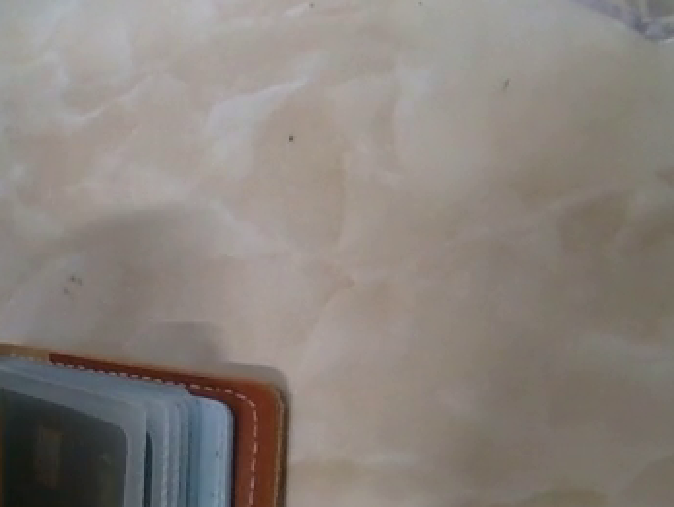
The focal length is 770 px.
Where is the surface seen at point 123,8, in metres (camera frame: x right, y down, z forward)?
(-0.043, -0.048, 0.154)

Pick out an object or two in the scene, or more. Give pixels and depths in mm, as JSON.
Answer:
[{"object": "credit cards", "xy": [125, 504], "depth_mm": 117}]

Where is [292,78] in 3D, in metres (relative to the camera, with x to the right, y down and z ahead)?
(-0.008, -0.029, 0.133)

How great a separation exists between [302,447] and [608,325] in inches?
2.10

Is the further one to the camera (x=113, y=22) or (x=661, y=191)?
(x=113, y=22)

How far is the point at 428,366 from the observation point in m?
0.117

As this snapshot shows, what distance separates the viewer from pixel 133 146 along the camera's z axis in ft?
0.495

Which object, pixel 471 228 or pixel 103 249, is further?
pixel 103 249

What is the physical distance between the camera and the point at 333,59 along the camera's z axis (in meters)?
0.129

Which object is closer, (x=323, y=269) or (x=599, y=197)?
(x=599, y=197)

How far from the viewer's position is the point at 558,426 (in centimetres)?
10.7

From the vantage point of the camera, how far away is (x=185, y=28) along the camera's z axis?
146 millimetres

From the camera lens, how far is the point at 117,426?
119mm

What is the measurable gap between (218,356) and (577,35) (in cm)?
7.8

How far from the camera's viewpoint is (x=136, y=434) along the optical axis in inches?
4.61

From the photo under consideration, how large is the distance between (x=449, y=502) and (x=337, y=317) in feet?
0.112

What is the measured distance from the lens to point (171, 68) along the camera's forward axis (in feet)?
0.482
